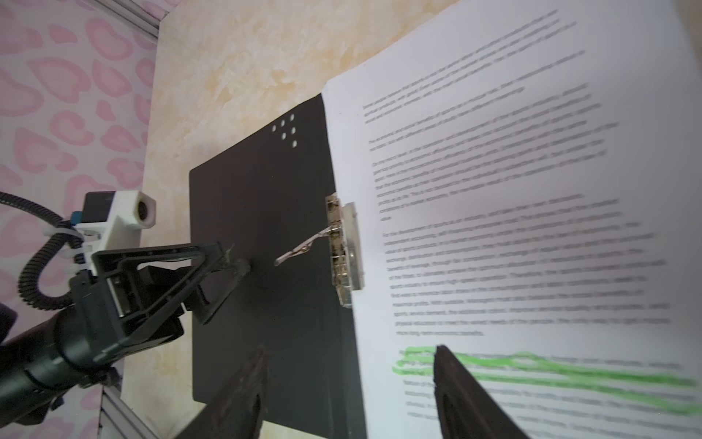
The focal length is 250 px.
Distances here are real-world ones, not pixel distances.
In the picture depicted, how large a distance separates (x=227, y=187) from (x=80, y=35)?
0.482m

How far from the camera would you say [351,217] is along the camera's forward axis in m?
0.217

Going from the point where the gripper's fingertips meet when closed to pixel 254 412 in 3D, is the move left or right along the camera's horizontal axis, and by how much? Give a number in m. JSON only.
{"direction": "left", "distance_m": 0.030}

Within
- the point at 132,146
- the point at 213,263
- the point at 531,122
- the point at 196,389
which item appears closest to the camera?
the point at 531,122

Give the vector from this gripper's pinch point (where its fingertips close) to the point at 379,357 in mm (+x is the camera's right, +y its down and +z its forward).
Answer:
(25, 51, 100)

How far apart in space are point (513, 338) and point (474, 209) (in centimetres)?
7.8

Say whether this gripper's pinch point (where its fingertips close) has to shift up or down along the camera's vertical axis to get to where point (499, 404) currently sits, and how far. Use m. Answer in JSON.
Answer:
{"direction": "down", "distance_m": 0.056}

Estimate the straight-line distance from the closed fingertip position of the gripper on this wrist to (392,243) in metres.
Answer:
0.113

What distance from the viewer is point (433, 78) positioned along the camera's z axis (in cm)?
19.3

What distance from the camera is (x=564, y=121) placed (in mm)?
148

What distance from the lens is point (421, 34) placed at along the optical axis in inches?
8.04

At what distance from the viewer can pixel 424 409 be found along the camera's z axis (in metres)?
0.174

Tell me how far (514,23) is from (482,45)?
21 millimetres

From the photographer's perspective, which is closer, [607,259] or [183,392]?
[607,259]

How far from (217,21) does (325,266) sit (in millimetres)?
409

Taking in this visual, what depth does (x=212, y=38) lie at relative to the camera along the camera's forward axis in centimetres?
38.9

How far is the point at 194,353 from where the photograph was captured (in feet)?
1.105

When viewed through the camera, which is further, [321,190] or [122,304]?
[321,190]

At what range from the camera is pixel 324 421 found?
217 mm

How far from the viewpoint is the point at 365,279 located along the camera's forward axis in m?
0.207

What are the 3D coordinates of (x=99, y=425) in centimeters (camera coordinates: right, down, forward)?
(-50.1, 38.6, 49.2)

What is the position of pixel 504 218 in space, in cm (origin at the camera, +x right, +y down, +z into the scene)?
(10.0, -0.1, 15.8)

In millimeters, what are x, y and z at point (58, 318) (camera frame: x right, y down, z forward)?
(-226, 71, 190)

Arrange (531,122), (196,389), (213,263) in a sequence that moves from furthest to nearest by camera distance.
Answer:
(196,389) → (213,263) → (531,122)

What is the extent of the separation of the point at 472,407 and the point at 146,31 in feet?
2.651

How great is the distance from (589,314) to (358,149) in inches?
7.30

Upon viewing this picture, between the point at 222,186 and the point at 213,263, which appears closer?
the point at 213,263
